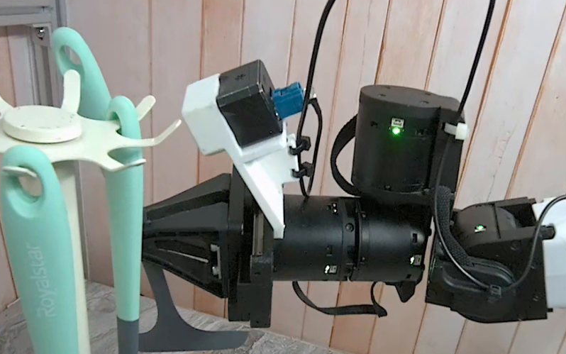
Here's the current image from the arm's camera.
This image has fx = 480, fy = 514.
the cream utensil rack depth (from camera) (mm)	211
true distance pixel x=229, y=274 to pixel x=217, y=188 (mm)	51
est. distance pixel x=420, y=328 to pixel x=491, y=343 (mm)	110
